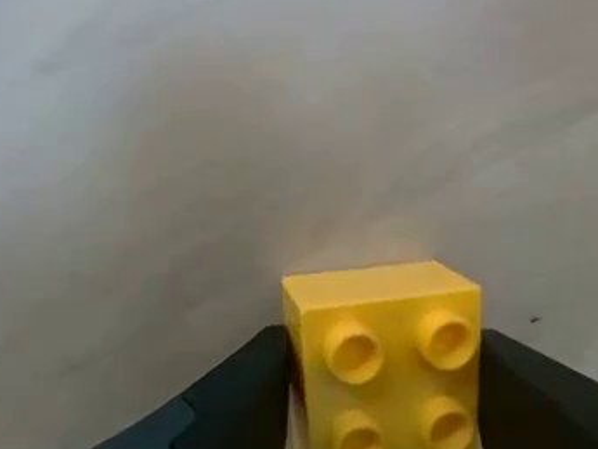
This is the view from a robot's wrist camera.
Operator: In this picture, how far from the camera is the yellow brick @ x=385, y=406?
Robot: about 0.090 meters
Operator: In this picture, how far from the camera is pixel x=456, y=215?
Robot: about 0.107 meters
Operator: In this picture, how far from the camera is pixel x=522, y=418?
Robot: about 0.077 meters
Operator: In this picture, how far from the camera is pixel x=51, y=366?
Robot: about 0.097 meters
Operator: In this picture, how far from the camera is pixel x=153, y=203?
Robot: about 0.096 meters
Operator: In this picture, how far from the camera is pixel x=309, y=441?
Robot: about 0.091 meters
